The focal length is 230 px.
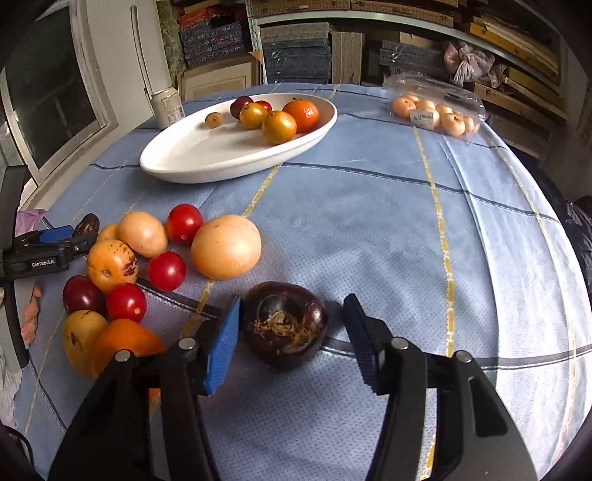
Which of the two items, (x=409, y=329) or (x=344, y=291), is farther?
(x=344, y=291)

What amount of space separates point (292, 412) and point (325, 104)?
0.32 m

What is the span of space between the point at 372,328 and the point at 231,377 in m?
0.08

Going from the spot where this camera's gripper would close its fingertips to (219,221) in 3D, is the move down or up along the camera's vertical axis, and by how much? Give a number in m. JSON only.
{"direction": "up", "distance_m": 0.051}

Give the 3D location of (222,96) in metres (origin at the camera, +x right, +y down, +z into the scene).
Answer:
(-0.195, -0.409, 0.512)

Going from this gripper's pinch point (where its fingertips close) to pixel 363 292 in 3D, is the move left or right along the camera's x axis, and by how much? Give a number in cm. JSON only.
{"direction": "right", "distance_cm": 4.2}

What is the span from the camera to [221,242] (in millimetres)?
131

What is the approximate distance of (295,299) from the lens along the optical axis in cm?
11.0

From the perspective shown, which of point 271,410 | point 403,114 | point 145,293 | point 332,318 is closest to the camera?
point 271,410

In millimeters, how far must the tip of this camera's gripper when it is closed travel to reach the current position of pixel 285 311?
22

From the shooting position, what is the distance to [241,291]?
0.463ft

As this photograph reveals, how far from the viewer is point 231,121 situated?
0.32 m

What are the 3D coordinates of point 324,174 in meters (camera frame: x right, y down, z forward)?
(0.031, -0.066, 0.210)

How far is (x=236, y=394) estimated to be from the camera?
0.10 metres

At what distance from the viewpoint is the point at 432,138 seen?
0.26m

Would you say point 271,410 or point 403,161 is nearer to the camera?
point 271,410

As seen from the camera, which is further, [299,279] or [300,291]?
[299,279]

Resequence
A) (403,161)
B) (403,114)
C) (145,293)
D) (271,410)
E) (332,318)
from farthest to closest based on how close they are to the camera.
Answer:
(403,114) > (403,161) > (145,293) > (332,318) > (271,410)

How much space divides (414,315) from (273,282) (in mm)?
86

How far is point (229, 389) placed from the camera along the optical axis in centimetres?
10.1

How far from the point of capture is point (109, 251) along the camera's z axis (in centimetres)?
12.5

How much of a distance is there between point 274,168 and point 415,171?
14.9cm

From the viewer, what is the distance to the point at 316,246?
0.16 meters

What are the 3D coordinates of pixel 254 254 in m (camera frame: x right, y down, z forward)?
(-0.024, 0.006, 0.142)

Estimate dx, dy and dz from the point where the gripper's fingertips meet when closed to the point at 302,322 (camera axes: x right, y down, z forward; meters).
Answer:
(0.004, 0.002, -0.024)

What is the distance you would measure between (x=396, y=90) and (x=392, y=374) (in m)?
0.43

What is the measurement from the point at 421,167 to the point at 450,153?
0.260 feet
